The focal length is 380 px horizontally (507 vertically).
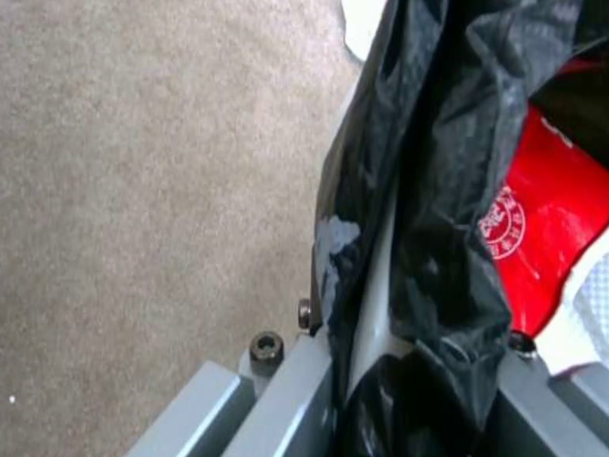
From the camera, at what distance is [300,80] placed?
54.5 centimetres

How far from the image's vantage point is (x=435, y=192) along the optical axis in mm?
75

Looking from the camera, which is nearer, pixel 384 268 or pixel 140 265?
pixel 384 268

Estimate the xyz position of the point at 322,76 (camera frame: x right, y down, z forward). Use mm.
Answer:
(29, -170, 571)

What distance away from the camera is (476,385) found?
0.08 meters

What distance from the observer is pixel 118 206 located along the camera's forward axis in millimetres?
376

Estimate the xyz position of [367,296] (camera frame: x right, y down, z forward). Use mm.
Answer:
(15, 12, 88)

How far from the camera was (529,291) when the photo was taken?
181 mm

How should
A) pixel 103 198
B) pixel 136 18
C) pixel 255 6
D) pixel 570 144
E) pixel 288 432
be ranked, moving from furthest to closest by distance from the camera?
pixel 255 6, pixel 136 18, pixel 103 198, pixel 570 144, pixel 288 432

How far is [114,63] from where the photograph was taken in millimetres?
412

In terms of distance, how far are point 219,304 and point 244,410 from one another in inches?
12.60

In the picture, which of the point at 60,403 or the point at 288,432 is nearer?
the point at 288,432

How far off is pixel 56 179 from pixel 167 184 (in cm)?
9.5

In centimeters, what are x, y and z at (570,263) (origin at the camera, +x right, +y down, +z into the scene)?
(13.4, 1.3, 18.4)

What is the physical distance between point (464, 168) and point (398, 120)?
0.050 ft

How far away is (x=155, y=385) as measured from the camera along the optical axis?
1.153 feet

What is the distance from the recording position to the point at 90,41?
40.5 centimetres

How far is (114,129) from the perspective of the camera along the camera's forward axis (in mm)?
393

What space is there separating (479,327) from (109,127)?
400mm

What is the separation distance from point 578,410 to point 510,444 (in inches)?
0.68

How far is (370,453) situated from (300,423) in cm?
1.8

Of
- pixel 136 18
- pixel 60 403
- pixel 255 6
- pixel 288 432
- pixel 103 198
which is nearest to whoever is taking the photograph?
pixel 288 432
